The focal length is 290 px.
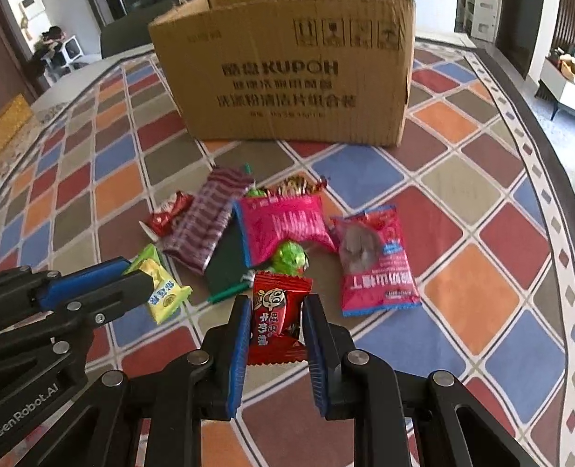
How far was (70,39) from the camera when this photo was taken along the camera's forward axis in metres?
1.254

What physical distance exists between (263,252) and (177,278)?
0.263 ft

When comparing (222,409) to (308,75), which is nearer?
(222,409)

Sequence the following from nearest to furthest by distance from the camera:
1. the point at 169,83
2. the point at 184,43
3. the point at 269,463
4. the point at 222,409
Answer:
the point at 222,409 < the point at 269,463 < the point at 184,43 < the point at 169,83

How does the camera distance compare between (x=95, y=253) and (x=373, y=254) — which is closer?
(x=373, y=254)

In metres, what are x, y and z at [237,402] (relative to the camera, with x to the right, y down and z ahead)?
(-0.014, 0.048, 0.070)

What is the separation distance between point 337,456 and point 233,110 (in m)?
0.299

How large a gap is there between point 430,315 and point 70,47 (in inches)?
95.96

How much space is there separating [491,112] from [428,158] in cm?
16.6

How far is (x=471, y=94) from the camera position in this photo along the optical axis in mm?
317

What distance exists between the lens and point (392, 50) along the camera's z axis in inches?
7.00

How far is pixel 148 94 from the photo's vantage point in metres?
0.422

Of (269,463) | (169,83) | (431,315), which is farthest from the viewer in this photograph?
(169,83)

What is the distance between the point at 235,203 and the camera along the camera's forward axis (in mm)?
220

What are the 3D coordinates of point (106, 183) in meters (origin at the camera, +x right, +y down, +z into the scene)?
(-0.224, -0.061, 0.302)

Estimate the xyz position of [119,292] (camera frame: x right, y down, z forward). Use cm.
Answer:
(-7.8, 2.8, 11.6)

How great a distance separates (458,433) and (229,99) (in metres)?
0.285

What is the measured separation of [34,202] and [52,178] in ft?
0.166

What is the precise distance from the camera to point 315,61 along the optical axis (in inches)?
7.97

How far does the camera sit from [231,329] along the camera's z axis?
0.294 feet

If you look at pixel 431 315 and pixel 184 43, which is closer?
pixel 431 315

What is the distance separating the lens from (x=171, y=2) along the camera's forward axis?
0.659 meters

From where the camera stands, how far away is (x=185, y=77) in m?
0.232
